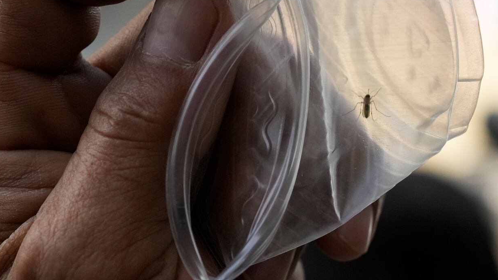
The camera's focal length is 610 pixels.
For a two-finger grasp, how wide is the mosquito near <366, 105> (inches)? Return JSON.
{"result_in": 0.3}
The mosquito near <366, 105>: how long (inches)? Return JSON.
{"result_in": 0.4}
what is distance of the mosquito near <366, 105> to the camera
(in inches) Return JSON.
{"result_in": 5.3}
